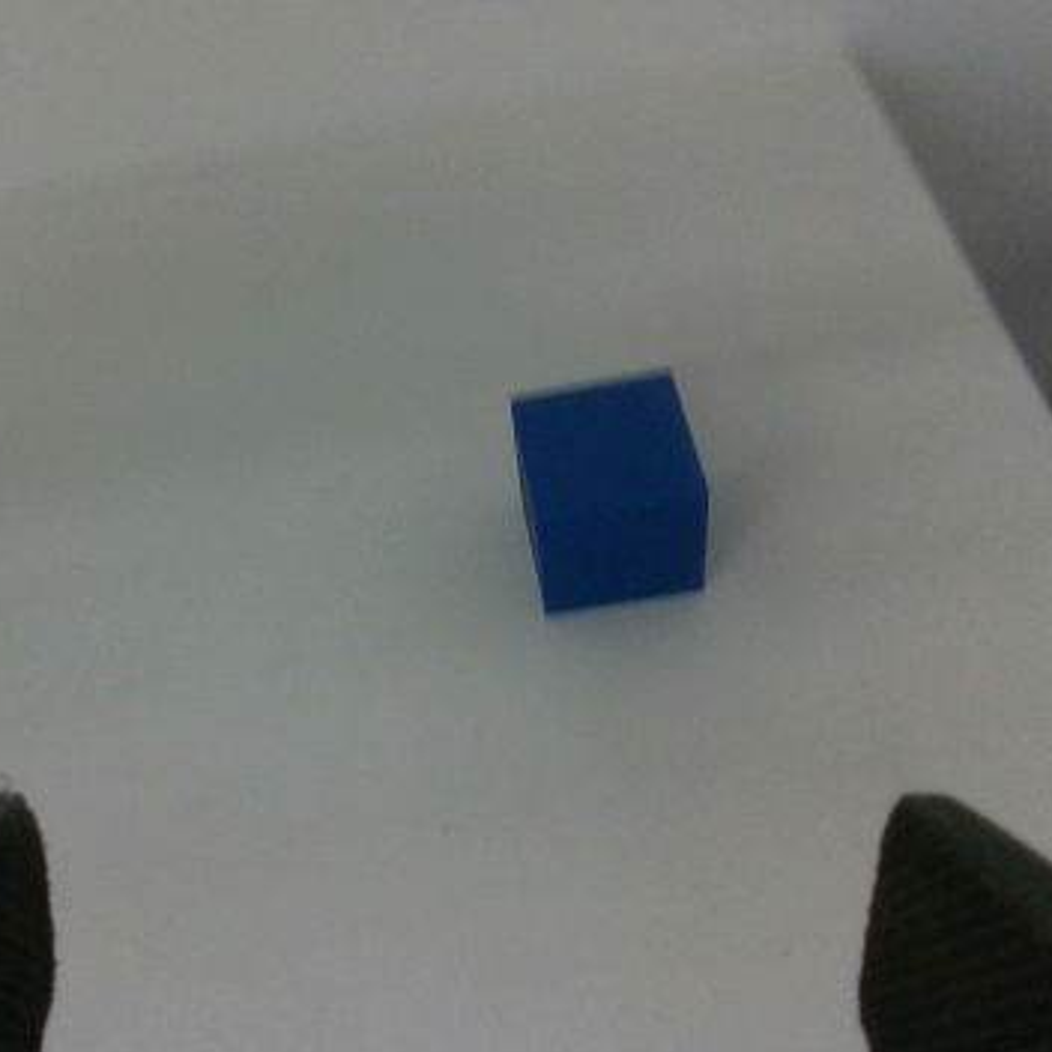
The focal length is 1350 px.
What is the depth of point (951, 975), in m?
0.10
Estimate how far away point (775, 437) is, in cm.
44.9
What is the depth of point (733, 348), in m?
0.48
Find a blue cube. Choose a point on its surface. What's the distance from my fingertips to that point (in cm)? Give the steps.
Where the fingertips would meet: at (458, 895), depth ~ 11.9 cm
Blue cube: at (605, 446), depth ~ 38.5 cm
Ahead = object depth - fingertip depth = 38.5 - 11.9 = 26.6 cm
Right of the fingertips ~ 5.6 cm
Down from the fingertips ~ -5.7 cm
Distance = sqrt(ahead**2 + right**2 + down**2) = sqrt(26.6**2 + 5.6**2 + (-5.7)**2) = 27.8 cm
